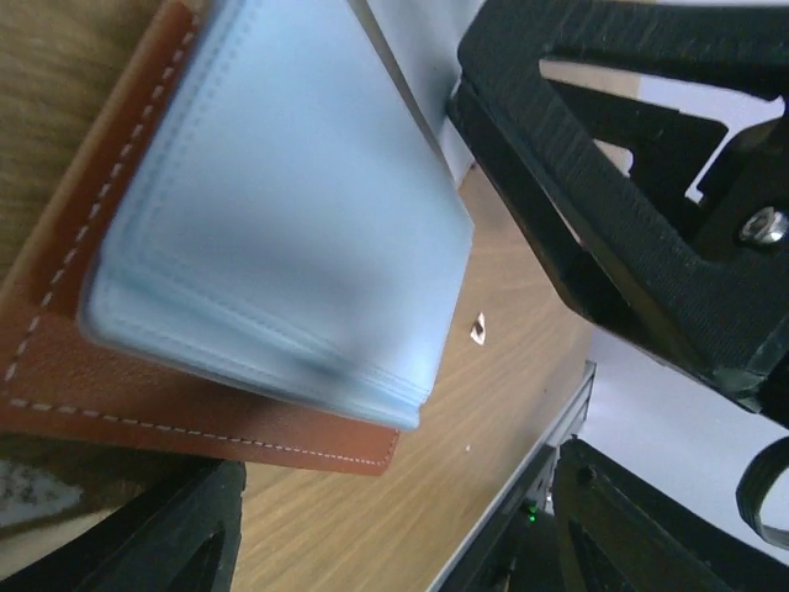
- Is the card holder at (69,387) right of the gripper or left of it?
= left
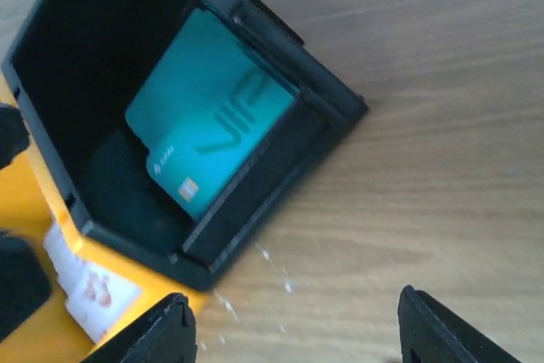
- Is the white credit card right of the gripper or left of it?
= left
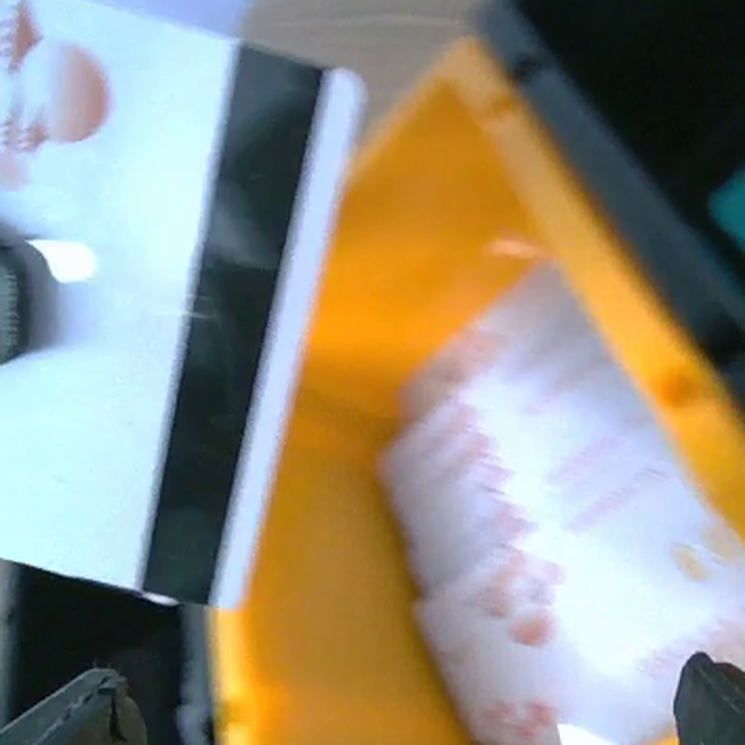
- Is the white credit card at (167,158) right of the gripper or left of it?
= left
